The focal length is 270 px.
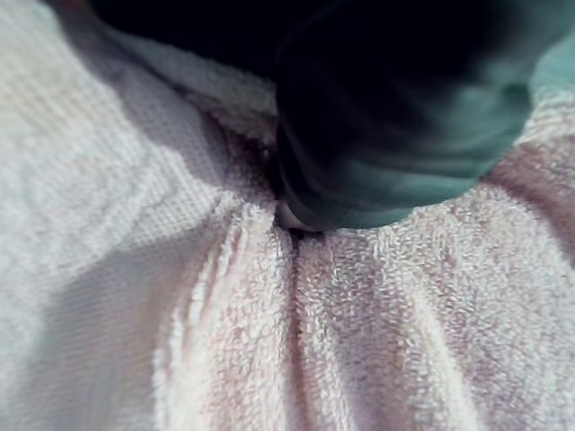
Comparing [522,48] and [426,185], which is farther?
[426,185]

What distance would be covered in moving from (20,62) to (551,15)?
0.144 meters

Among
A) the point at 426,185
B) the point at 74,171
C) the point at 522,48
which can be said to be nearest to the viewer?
the point at 522,48

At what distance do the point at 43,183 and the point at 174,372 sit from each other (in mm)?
86

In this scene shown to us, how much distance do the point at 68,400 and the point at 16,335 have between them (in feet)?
0.115

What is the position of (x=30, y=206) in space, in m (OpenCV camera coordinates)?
(-0.101, -0.007, 0.103)

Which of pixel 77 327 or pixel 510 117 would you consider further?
pixel 77 327

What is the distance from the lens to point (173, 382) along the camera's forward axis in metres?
0.094

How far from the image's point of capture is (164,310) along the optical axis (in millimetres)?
96

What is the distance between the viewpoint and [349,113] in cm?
6.6

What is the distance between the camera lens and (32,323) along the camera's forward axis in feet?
0.372

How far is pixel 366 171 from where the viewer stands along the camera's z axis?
73 mm

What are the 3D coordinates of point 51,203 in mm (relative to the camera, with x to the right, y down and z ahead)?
(-93, -8, 104)

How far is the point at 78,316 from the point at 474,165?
154 millimetres

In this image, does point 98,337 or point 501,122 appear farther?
point 98,337

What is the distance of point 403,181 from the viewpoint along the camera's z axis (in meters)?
0.076

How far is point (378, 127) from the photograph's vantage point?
0.064 metres

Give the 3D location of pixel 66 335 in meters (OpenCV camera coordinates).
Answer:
(-0.096, 0.046, 0.114)

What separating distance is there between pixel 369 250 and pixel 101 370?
11.5 cm

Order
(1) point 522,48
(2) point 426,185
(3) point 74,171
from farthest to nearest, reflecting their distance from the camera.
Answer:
(3) point 74,171, (2) point 426,185, (1) point 522,48

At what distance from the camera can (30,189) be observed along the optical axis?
10.2 centimetres

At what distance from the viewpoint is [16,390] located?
0.109m

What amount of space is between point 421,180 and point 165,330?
9.6 centimetres
